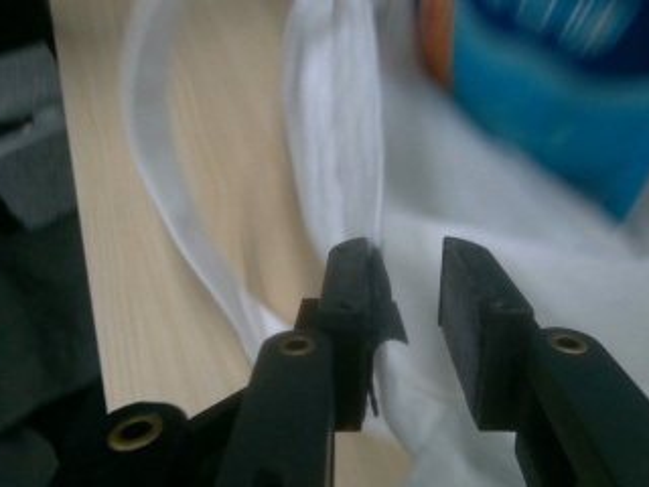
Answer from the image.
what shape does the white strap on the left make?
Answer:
a curved loop
closest to cam between the surface at [400, 445] and the surface at [613, 45]?
Answer:
The surface at [613, 45].
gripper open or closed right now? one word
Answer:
Open
Tell me how far into the scene the surface at [193, 157] sits, measured from the camera. Give it in centimeters. A rough figure will do.
Answer:
Approx. 25 centimetres.
What's the camera's distance to the surface at [108, 197], in centimeters? A rough figure will do.
Answer:
Approx. 25 centimetres.
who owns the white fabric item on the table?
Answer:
can't tell from the photo
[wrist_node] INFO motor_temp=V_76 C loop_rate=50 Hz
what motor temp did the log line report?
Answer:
The motor temp was V_76 C.
For this image, determine the depth of the white bag near [645, 305]. Give it in centimeters. A rough figure will do.
Answer:
Approx. 16 centimetres.
